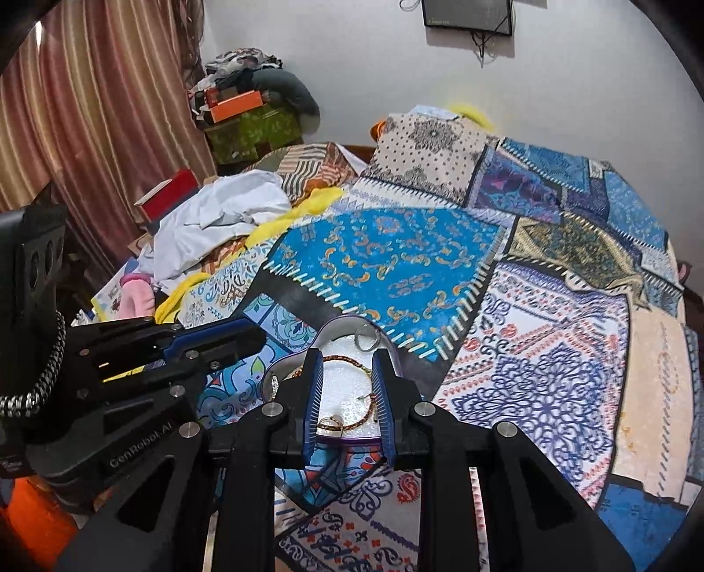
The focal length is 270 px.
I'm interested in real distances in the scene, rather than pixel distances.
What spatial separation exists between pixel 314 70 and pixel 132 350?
5.570 feet

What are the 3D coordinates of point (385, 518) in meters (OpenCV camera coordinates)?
(0.023, 0.122, 0.107)

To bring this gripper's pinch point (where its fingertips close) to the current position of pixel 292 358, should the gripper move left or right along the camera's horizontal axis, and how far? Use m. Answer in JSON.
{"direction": "left", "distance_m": 0.038}

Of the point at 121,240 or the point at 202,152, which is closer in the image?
the point at 121,240

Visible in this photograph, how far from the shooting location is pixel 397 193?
0.490 meters

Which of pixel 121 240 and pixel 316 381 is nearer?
pixel 316 381

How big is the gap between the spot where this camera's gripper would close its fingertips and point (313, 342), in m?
0.074

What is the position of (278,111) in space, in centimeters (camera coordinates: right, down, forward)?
(-37.0, -103.3, 128.9)

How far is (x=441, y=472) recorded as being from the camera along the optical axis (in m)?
0.050

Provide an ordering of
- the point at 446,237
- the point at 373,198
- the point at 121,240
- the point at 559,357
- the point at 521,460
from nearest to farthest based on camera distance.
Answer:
the point at 521,460 < the point at 559,357 < the point at 446,237 < the point at 373,198 < the point at 121,240

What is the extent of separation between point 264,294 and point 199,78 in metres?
2.059

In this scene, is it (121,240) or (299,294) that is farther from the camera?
(121,240)

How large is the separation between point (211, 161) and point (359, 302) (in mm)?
1732

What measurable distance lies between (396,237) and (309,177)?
2.280ft

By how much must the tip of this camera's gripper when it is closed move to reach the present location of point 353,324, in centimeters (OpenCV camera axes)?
(0.7, -1.1, 8.1)

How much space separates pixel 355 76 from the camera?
44.70 inches

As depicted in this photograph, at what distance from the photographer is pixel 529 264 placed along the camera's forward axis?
9.74 inches

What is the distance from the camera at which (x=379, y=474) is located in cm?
13.5

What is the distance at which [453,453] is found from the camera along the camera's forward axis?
0.184ft

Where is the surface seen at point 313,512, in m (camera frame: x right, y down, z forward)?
(-0.017, 0.131, 0.121)

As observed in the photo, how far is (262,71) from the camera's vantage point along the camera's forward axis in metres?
1.076

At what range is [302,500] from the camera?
14.0 cm

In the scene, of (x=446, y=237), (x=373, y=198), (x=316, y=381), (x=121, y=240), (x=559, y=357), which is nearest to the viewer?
(x=316, y=381)

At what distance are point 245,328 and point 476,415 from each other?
0.158 metres

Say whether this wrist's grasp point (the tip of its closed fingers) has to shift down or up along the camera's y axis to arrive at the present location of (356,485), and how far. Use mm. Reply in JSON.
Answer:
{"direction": "down", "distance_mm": 82}

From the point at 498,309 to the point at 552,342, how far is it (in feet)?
0.207

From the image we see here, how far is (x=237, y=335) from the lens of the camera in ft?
0.460
